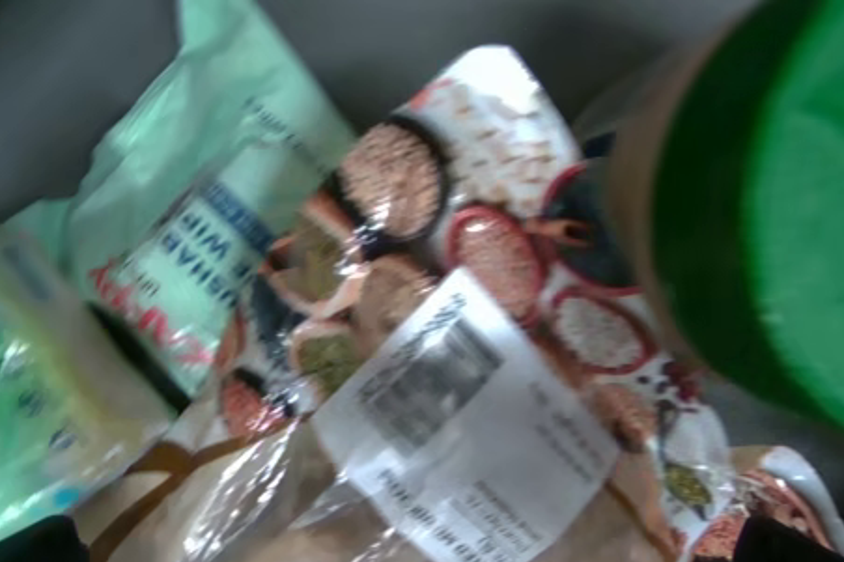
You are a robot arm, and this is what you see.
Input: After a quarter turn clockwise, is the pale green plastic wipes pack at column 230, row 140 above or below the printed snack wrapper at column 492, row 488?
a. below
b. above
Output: b. above
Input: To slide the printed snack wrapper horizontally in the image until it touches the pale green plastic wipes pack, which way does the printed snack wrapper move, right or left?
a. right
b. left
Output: b. left
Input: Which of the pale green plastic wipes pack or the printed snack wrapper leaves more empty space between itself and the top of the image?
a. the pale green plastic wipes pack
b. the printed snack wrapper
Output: b. the printed snack wrapper
